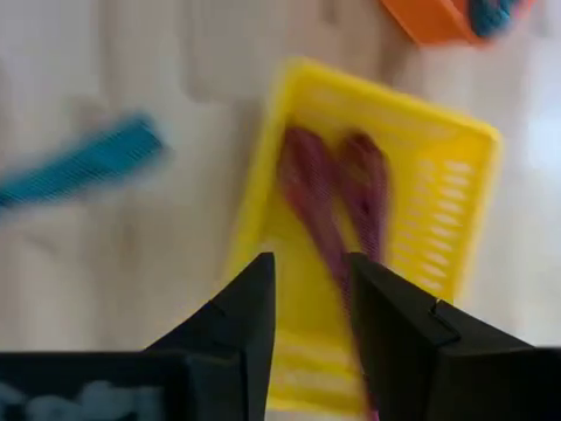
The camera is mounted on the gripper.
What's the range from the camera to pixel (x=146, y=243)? 21.2 cm
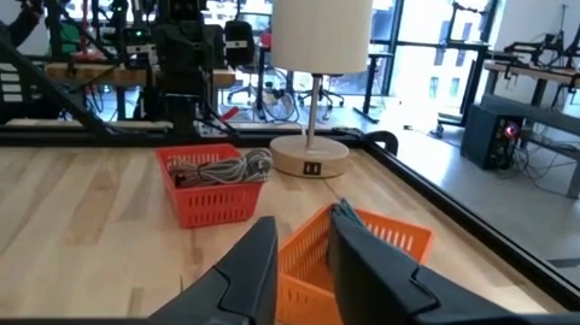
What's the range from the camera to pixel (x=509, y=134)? 322.1 cm
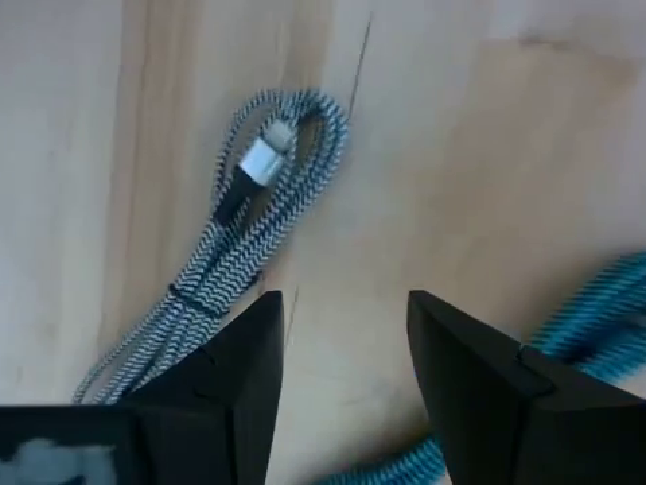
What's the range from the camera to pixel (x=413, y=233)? 13.9 cm
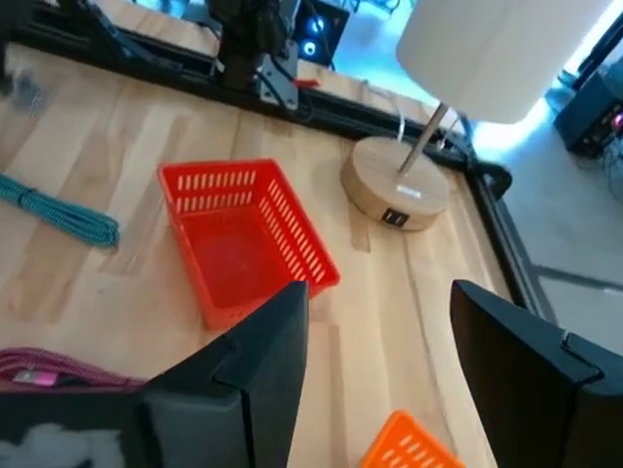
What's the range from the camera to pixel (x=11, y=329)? 30.7 cm
